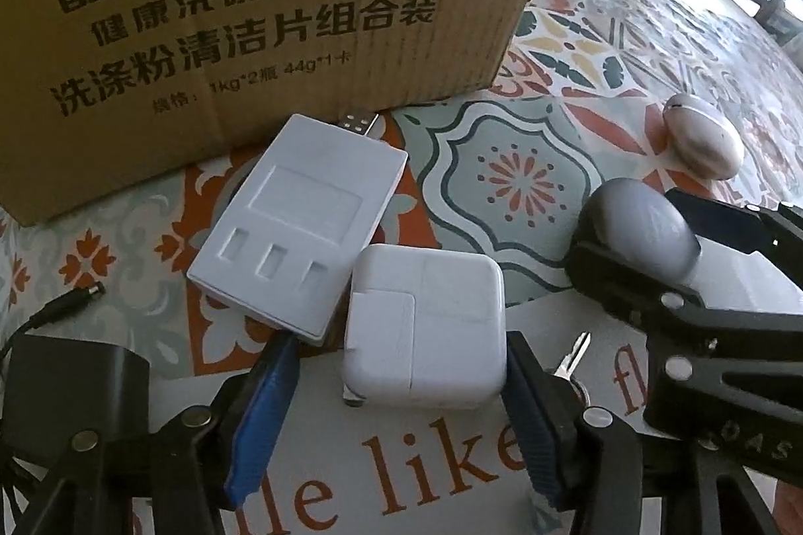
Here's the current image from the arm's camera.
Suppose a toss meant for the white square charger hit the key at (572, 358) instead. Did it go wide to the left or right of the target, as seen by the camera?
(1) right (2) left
(1) right
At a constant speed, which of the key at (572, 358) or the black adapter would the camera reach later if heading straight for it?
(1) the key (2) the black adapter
(1) the key
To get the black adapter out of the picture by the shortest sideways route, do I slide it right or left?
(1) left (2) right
(1) left
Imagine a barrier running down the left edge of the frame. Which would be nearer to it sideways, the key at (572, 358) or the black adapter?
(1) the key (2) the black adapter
(2) the black adapter
